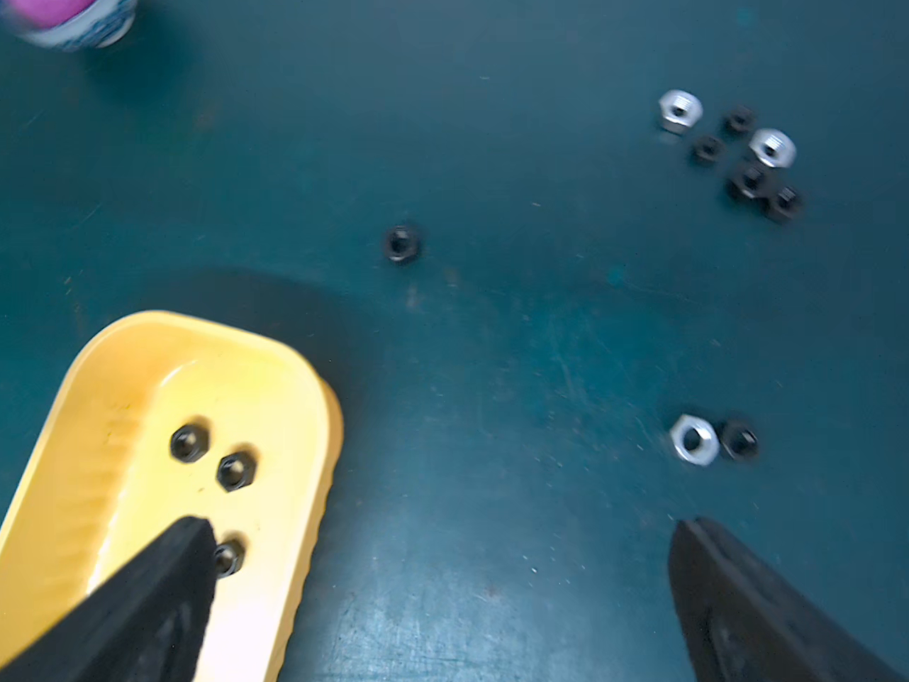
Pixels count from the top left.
To centre the silver nut located at <695, 435> in the photo, should the silver nut located at <695, 435> be slid left or right, as seen from the camera?

Left.

If a bug swapped left and right in a detector, which object would it wrongly call the left one, the silver nut located at <695, 435> or the paired black nut located at <402, 243>?

The silver nut.

